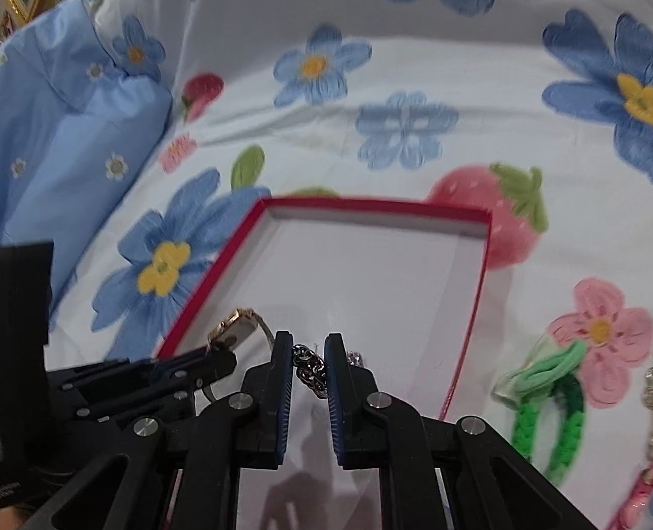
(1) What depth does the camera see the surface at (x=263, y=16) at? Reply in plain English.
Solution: Measured from the camera, the surface at (x=263, y=16) is 326 mm away.
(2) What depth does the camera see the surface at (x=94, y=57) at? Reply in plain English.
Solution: Measured from the camera, the surface at (x=94, y=57) is 439 mm away.
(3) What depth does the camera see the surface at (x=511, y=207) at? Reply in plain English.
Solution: Measured from the camera, the surface at (x=511, y=207) is 203 mm away.
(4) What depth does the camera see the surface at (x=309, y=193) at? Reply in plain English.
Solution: Measured from the camera, the surface at (x=309, y=193) is 306 mm away.
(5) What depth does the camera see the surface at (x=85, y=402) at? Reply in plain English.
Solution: Measured from the camera, the surface at (x=85, y=402) is 109 mm away.
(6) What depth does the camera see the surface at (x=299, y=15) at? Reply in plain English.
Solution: Measured from the camera, the surface at (x=299, y=15) is 315 mm away.
